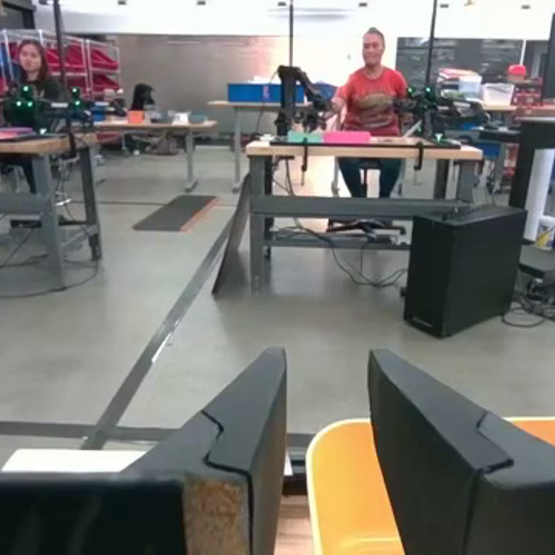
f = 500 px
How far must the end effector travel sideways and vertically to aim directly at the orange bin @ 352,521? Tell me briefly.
You point straight at the orange bin @ 352,521 after moving 3.2 centimetres right and 18.9 centimetres down.

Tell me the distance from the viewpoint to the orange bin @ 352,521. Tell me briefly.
Along the camera's viewing axis, the orange bin @ 352,521 is 30.7 centimetres out.

